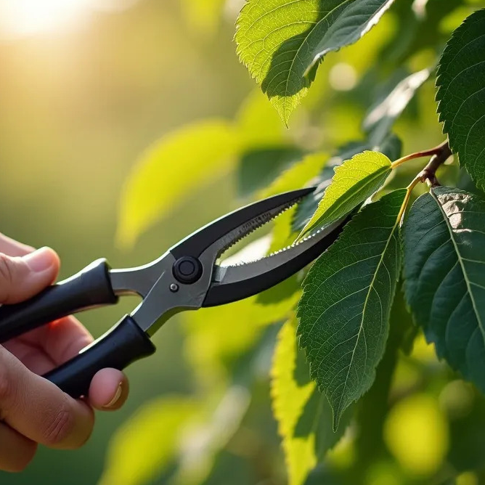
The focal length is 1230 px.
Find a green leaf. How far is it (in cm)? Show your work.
Location: (351, 303)
Edges: (334, 428), (388, 193)
Apparent size = sqrt((388 - 334)**2 + (428 - 193)**2) = 241 px
Actual size ~ 7.5 cm
Depth = focal length * actual size / apparent size = 1230 * 7.5 / 241 = 38.3 cm
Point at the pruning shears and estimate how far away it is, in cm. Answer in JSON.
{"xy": [158, 302], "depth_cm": 47.6}
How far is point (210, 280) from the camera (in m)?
0.471
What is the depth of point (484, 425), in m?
0.598
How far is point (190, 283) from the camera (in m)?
0.474
